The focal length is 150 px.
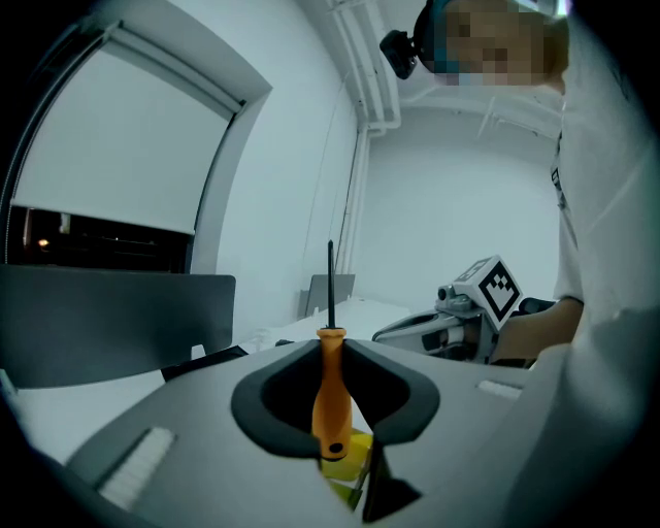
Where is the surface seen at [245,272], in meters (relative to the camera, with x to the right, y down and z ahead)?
(-0.313, 0.040, 0.537)

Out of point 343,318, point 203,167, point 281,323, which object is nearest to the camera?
point 203,167

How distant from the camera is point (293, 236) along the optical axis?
78.6cm

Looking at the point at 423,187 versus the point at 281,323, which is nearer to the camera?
the point at 281,323

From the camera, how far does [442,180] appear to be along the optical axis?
1.415 metres

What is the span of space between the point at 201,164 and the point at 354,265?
1444 mm

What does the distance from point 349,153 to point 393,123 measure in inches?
28.96

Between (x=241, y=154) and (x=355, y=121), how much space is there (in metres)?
1.701

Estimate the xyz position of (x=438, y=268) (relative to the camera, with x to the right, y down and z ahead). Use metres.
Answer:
(1.124, 0.068, 1.417)

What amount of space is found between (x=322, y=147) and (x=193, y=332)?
1146mm

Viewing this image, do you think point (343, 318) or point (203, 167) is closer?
point (203, 167)

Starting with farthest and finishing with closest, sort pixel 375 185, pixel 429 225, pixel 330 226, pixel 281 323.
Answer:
1. pixel 375 185
2. pixel 429 225
3. pixel 330 226
4. pixel 281 323

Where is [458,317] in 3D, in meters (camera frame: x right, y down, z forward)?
(0.156, 0.067, 0.151)

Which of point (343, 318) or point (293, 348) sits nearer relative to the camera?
point (293, 348)

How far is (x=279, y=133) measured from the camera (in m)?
0.548

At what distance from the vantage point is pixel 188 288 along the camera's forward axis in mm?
292

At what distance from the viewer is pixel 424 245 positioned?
4.852 ft

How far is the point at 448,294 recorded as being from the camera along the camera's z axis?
18.2cm

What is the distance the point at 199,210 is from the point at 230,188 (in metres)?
0.215

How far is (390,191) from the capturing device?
1.620 metres

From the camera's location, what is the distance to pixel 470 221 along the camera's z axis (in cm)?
130.4

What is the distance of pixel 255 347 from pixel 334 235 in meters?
1.040

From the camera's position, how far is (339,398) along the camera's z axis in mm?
96
